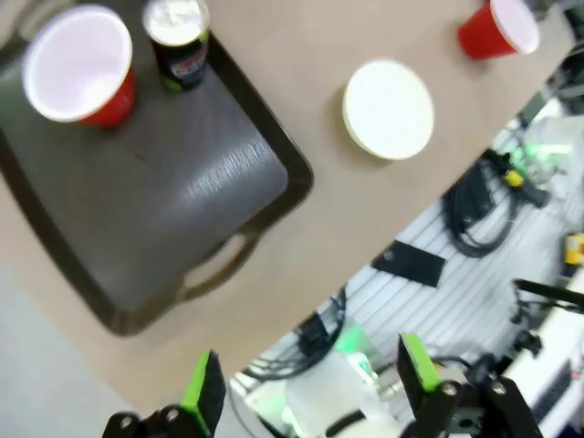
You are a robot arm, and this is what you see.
The distance from the camera to point column 119, row 147 is 0.320 m.
Point column 173, row 161 sits 0.336 m from the camera.
In camera coordinates, point column 366, row 359 has a depth of 0.548 m.
Straight-line distance, point column 119, row 147 to point column 366, row 359: 0.510 m.
